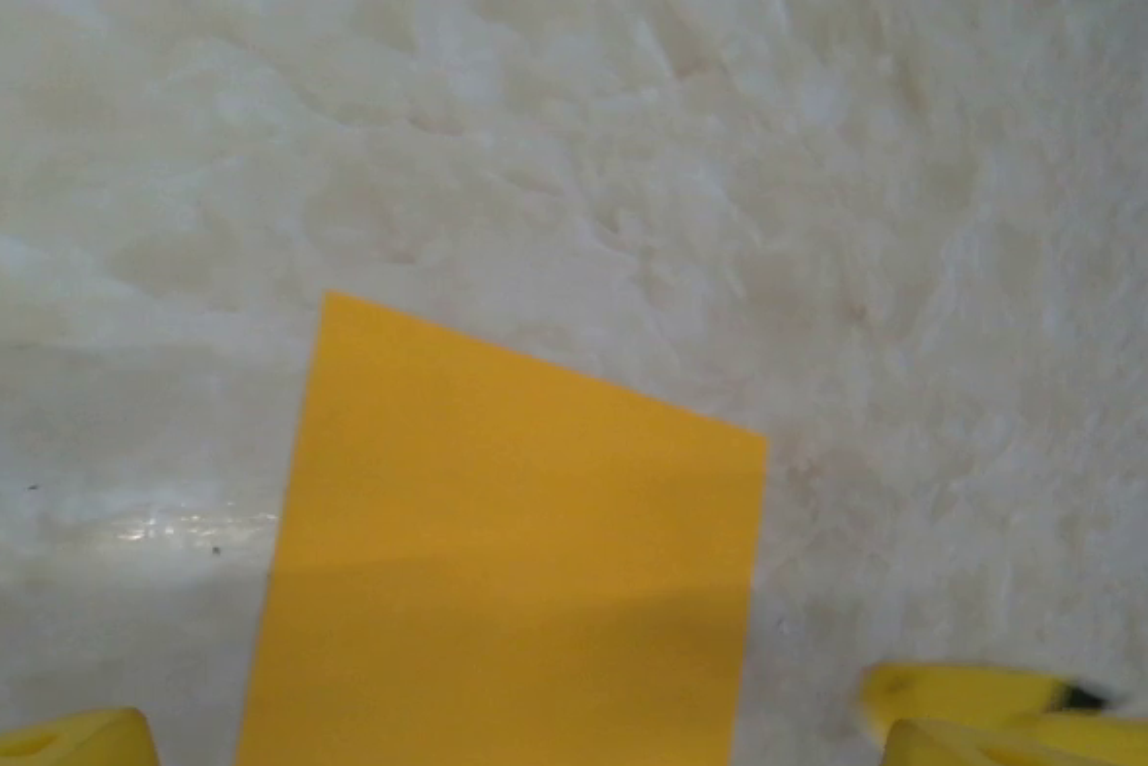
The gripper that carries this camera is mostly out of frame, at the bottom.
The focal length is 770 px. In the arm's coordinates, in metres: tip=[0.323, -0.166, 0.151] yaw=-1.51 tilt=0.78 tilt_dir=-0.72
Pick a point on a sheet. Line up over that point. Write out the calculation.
Sheet: at (505, 644)
Going straight down, the gripper lands at: (223, 627)
Error right in the picture: about 0.089 m
Error up in the picture: about -0.011 m
Picture right, in the arm's axes = (cos(yaw), sin(yaw)) = (cos(-1.51), sin(-1.51)) = (0.061, -0.998)
Picture up, in the arm's axes = (-sin(yaw), cos(yaw)) = (0.998, 0.061)
Move = error right * picture right + error up * picture up = 0.089 * (0.061, -0.998) + (-0.011) * (0.998, 0.061) = (-0.006, -0.089) m
Target = tip + move = (0.323, -0.166) + (-0.006, -0.089) = (0.317, -0.255) m
Length of the move = sqrt((-0.006)^2 + (-0.089)^2) = 0.089 m
Lined up before the move (within 0.02 m)? 0.089 >= 0.02, so no
